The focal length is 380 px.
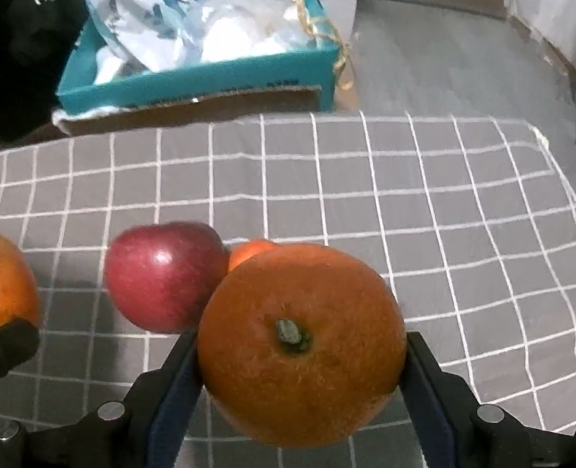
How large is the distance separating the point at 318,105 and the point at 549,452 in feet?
1.517

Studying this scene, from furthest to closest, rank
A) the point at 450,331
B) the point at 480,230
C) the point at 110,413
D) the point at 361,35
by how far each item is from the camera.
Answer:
the point at 361,35 > the point at 480,230 > the point at 450,331 > the point at 110,413

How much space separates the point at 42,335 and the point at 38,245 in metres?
0.075

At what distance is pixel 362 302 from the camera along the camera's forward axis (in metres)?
0.095

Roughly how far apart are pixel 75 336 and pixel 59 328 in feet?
0.052

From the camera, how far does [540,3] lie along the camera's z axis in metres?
1.100

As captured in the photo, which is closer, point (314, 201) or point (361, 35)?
point (314, 201)

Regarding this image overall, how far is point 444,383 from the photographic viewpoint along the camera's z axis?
0.082 meters

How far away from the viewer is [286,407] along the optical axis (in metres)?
0.085

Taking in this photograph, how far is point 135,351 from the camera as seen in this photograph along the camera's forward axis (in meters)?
0.219

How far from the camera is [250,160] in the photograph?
0.907 ft

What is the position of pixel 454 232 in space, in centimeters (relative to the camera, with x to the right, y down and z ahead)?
(12.0, -0.2, 25.5)

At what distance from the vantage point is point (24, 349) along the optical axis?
0.121 m

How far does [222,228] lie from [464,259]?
17.1 centimetres

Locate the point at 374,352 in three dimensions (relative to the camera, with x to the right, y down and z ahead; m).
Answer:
(0.022, 0.030, 0.090)

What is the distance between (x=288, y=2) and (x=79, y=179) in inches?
11.65

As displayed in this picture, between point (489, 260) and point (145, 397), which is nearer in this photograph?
point (145, 397)

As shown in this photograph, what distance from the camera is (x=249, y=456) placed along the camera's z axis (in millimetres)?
185

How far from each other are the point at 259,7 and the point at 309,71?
4.20 inches

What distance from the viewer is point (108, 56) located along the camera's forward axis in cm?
46.3

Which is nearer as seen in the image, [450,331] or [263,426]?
[263,426]

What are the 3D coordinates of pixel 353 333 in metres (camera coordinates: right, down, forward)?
(0.016, 0.024, 0.090)

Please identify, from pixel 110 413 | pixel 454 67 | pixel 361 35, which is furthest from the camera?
pixel 361 35
